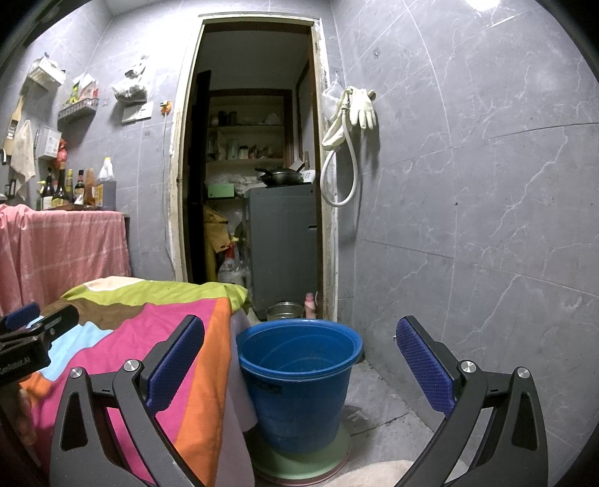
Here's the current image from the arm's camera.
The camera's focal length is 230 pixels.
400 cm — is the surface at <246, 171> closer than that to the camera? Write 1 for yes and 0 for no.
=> 1
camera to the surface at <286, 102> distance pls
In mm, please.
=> ~2050 mm
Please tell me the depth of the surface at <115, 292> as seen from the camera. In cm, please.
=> ~45.9 cm
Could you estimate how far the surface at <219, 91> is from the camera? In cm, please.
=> ~190.1 cm
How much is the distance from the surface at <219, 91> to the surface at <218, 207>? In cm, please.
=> ~128.7 cm
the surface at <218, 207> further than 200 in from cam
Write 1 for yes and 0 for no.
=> 0
